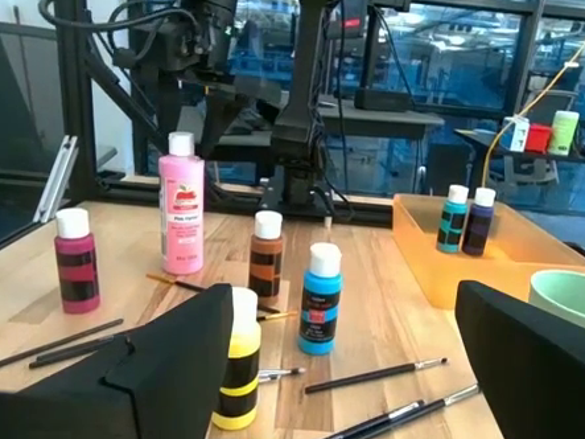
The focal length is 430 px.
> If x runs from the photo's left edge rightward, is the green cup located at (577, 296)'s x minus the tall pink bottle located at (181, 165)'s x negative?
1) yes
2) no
2)
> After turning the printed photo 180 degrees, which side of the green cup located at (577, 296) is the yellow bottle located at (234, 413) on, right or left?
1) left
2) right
2)
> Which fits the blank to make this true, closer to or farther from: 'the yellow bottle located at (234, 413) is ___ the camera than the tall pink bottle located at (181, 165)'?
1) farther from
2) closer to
2)
